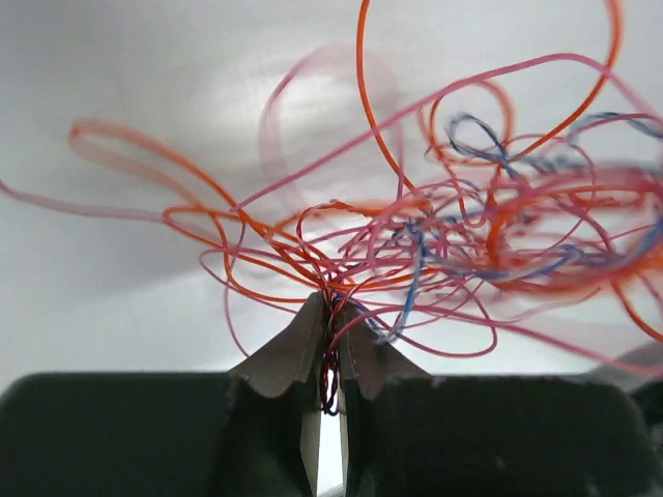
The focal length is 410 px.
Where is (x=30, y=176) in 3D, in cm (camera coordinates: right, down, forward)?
(-10.7, -3.0, 14.8)

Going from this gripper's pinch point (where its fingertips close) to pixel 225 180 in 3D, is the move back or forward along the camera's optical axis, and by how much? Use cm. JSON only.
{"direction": "forward", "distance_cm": 2.1}

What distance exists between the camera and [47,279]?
0.16 meters

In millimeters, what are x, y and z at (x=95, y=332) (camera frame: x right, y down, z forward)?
(-99, 33, 177)

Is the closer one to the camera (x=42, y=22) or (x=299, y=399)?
(x=299, y=399)

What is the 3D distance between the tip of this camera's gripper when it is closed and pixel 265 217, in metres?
0.05

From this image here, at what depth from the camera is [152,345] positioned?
0.614ft

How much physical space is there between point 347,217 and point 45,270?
130 millimetres

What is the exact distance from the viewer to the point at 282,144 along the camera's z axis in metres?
0.17

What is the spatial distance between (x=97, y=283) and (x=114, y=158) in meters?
0.05

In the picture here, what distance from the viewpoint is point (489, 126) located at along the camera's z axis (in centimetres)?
20.0

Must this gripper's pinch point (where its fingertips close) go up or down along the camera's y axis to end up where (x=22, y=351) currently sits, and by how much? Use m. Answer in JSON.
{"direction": "down", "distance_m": 0.022}

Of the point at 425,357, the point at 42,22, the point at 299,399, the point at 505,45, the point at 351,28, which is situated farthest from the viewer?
the point at 425,357

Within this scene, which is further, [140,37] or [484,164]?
[484,164]

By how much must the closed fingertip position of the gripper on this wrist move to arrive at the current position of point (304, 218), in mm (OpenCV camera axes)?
(-7, -35, 39)

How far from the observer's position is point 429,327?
0.24m

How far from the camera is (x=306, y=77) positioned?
0.17 m

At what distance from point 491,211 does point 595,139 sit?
8.1cm

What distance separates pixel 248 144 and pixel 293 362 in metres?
0.11

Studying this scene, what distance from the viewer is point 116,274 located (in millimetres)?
171

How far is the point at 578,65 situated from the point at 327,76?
0.14m

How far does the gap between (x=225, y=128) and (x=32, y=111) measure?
65mm

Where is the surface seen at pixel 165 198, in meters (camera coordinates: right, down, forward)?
(-0.064, -0.024, 0.166)

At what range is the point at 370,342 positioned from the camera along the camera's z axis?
95mm

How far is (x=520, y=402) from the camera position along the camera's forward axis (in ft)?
0.10

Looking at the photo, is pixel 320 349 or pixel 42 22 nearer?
pixel 320 349

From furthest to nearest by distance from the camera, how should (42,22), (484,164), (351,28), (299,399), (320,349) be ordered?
(484,164), (351,28), (42,22), (320,349), (299,399)
